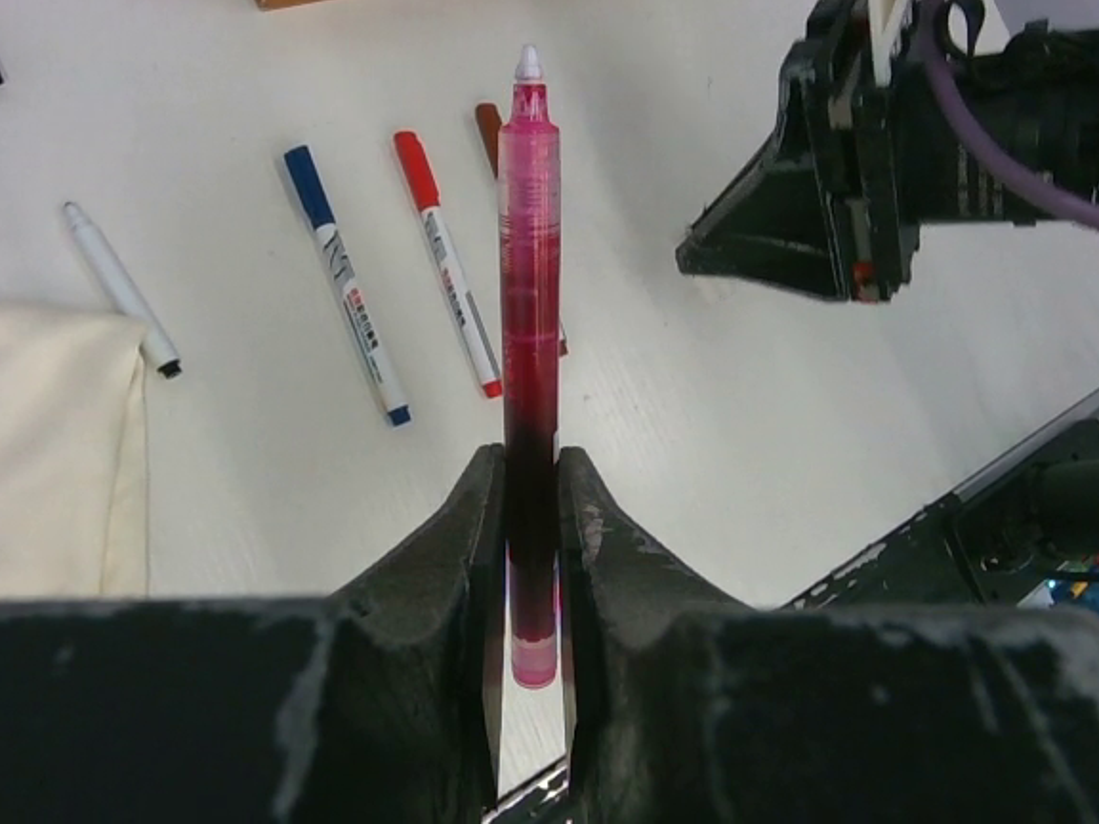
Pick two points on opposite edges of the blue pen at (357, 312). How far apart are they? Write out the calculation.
True size ≈ 13.6 cm
Opposite edges: (295, 150), (401, 424)
Size in pixels = √((401 − 295)² + (424 − 150)²) = 294 px
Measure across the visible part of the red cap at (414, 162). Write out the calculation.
True size ≈ 4.0 cm
Opposite edges: (404, 132), (429, 206)
Size in pixels = √((429 − 404)² + (206 − 132)²) = 78 px
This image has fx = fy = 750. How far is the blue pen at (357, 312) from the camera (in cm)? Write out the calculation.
Depth = focal length × true size / size in pixels = 750 × 13.6 / 294 = 34.7 cm
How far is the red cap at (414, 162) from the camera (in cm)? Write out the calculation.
Depth = focal length × true size / size in pixels = 750 × 4.0 / 78 = 38.5 cm
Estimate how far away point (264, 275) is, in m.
0.337
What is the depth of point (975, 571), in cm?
47.2
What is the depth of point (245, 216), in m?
0.339
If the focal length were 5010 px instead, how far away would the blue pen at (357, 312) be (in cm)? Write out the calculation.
Depth = focal length × true size / size in pixels = 5010 × 13.6 / 294 = 231.8 cm
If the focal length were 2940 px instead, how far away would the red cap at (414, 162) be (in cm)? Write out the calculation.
Depth = focal length × true size / size in pixels = 2940 × 4.0 / 78 = 150.8 cm
